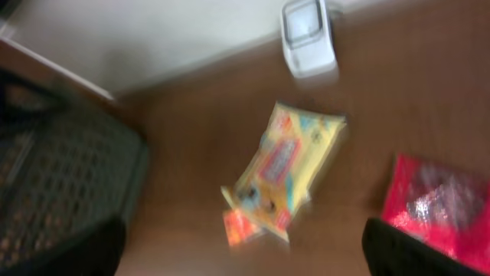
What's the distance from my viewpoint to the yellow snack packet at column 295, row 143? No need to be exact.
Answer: 421 mm
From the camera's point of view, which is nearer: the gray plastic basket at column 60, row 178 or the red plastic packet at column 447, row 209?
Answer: The red plastic packet
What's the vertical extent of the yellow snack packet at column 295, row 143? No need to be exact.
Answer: 55 mm
